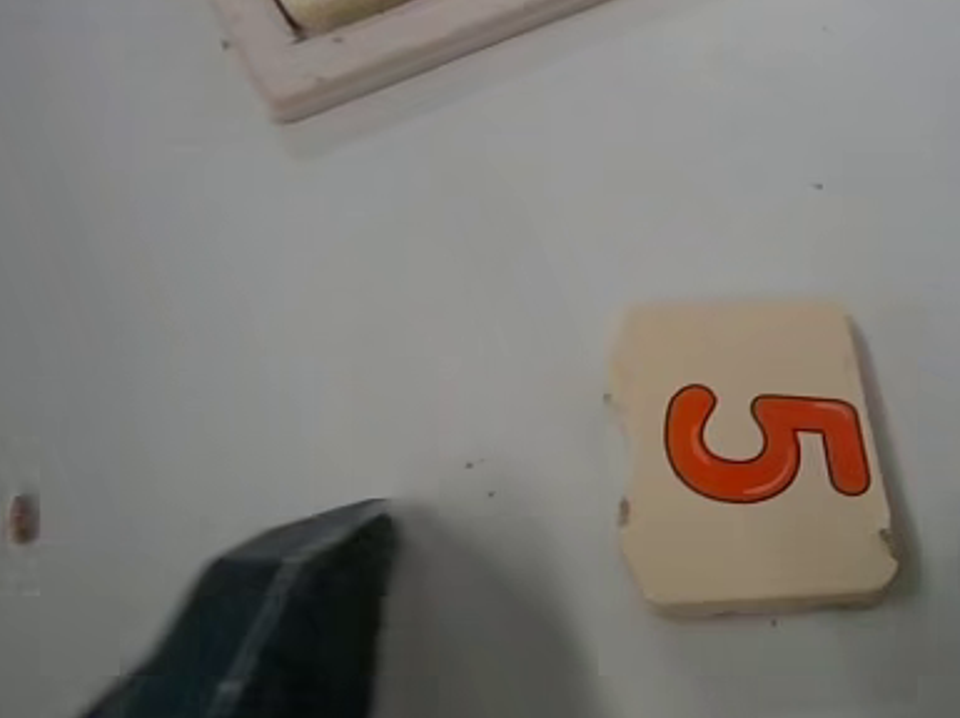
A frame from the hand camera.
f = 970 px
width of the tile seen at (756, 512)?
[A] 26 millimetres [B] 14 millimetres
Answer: [A] 26 millimetres
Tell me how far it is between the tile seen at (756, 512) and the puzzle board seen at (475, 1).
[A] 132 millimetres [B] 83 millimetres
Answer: [B] 83 millimetres
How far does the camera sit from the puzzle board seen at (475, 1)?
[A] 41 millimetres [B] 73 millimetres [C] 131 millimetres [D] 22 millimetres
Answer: [C] 131 millimetres
